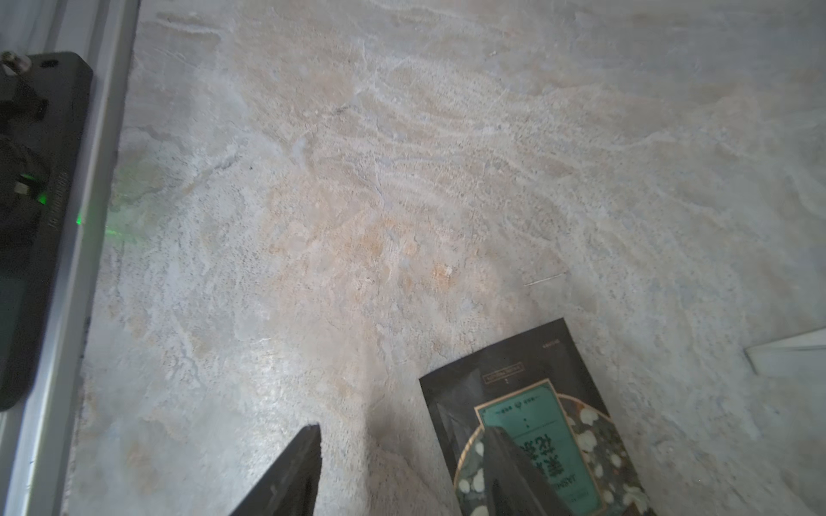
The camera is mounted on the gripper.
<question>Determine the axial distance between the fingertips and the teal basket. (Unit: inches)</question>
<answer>Not found</answer>
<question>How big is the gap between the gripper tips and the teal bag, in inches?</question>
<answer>2.7 in</answer>
